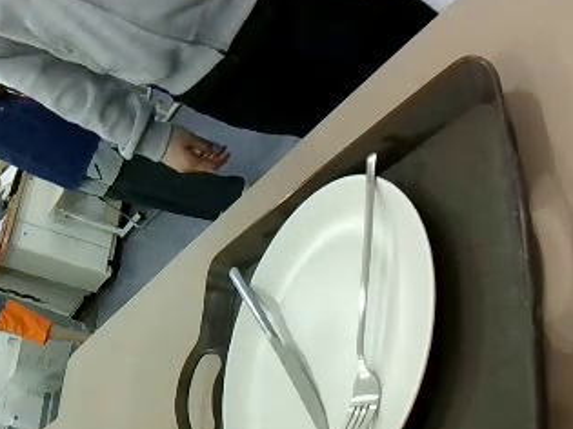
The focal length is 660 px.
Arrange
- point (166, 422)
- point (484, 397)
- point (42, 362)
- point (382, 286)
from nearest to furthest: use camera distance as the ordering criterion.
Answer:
point (484, 397) → point (382, 286) → point (166, 422) → point (42, 362)

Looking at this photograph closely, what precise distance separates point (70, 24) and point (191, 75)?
16.6 cm

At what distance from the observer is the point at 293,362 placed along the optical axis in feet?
1.623

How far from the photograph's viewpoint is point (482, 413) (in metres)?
0.342

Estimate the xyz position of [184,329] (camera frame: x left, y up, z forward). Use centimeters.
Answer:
(12.0, -13.6, 76.5)

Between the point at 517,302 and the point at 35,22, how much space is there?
602 mm

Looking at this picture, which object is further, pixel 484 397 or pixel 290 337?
pixel 290 337

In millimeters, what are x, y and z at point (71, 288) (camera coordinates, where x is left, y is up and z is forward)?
(1488, -498, 4400)

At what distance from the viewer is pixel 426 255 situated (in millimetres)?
400

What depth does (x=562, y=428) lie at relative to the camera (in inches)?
11.79

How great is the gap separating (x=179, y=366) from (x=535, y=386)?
0.512 metres

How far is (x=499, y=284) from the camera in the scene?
0.367m

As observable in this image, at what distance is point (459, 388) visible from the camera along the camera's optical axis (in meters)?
0.365

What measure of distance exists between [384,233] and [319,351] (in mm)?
103

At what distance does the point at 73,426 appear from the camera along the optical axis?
3.473 feet

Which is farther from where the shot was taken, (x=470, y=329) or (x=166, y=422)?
(x=166, y=422)

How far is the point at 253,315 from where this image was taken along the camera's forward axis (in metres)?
0.554

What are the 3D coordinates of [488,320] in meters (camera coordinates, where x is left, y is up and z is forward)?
(-0.117, -0.058, 0.365)

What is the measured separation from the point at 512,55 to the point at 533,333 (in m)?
0.199

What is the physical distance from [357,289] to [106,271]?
155.15 inches

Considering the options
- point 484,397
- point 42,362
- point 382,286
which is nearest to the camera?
point 484,397

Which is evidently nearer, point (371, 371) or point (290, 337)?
point (371, 371)

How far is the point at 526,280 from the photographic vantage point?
0.338 m
